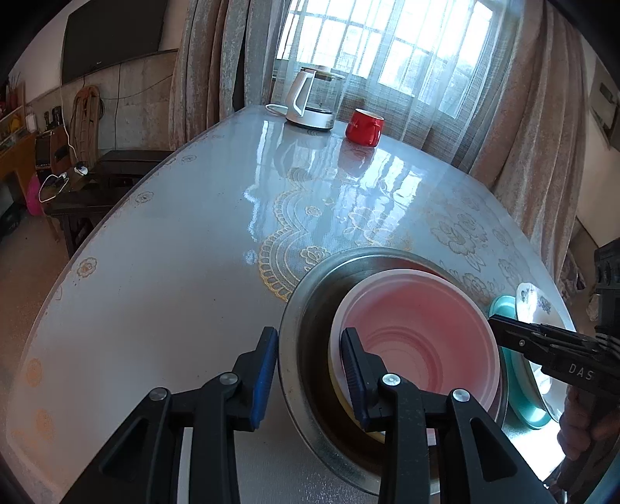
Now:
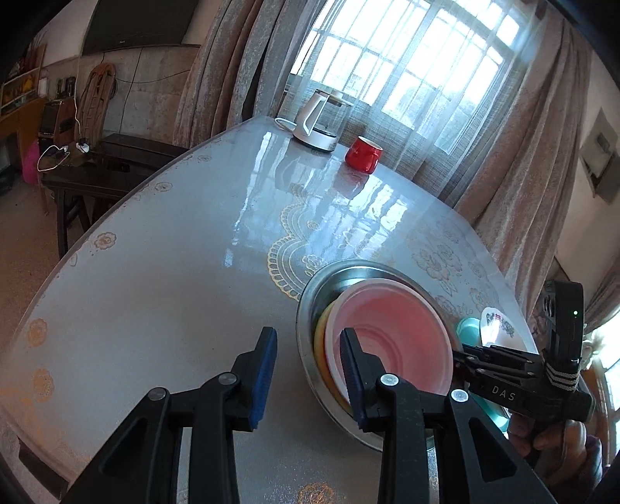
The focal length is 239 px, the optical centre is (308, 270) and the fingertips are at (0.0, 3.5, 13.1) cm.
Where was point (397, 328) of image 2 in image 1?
[425, 323]
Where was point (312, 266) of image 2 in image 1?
[313, 260]
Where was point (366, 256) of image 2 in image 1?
[379, 239]
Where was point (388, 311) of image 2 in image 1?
[411, 305]
